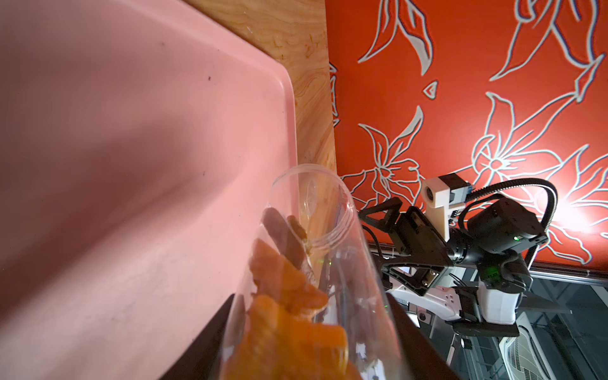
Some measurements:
What distance is there between point x=143, y=75 and the pink tray located at x=131, y=165? Use cm. Round it.

4 centimetres

Between point x=195, y=41 and point x=324, y=24, which is at greater depth?

point x=324, y=24

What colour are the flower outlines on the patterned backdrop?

White or light grey

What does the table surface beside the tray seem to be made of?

It seems to be made of wood, or something with a wood-grain finish.

Give me the depth of the pink tray located at x=131, y=165. Use cm. Round it.

10 centimetres

How far away from the viewer does point x=143, y=75 sit? Use cm. Round it.

11 centimetres

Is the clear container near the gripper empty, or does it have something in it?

It has orange pieces in it

